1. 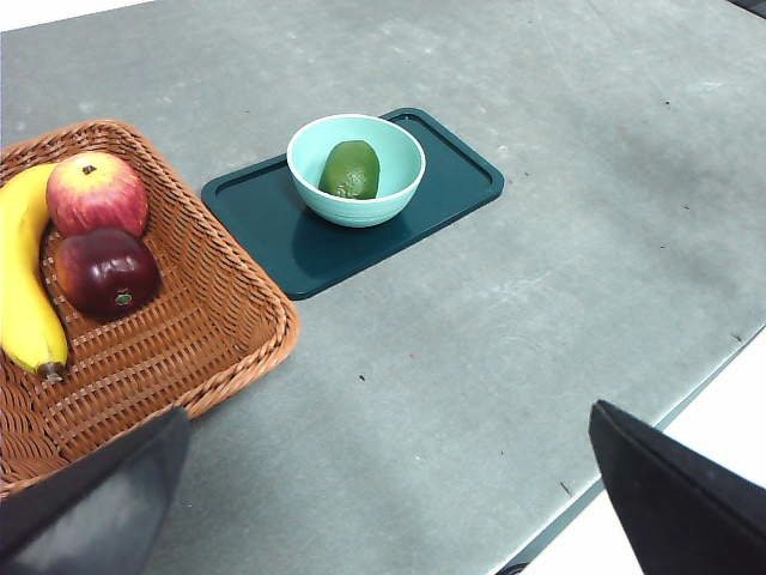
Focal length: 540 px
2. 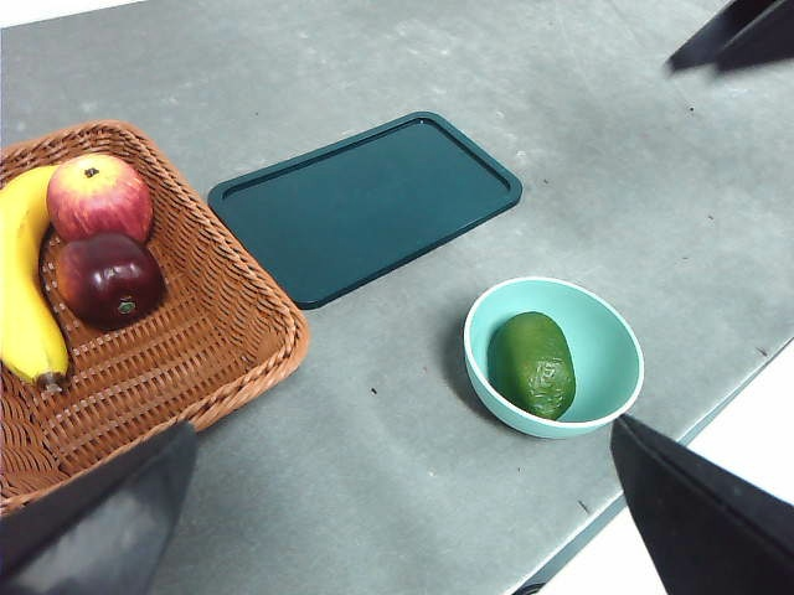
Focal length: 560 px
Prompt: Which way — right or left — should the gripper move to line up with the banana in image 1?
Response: left

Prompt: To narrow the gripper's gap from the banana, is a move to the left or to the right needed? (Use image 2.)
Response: left

